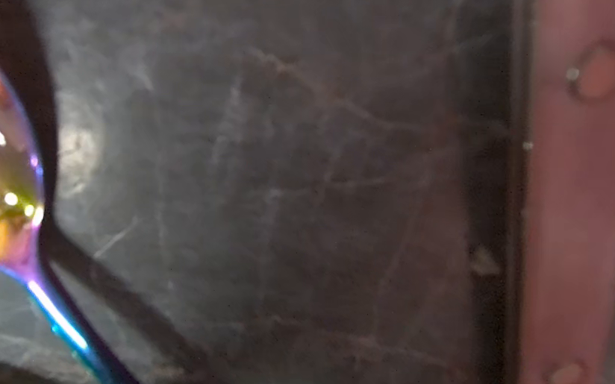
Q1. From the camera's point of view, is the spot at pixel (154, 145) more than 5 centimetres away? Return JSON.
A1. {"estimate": true}

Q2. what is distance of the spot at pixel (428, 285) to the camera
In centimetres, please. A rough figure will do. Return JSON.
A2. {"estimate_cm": 9}

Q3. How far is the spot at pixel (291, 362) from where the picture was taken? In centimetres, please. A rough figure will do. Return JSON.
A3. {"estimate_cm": 9}

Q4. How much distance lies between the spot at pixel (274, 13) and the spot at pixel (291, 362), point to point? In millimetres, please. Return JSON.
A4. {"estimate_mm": 57}

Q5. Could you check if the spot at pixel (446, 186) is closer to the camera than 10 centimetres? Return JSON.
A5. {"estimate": true}

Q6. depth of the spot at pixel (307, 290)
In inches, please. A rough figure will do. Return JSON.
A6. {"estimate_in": 3}

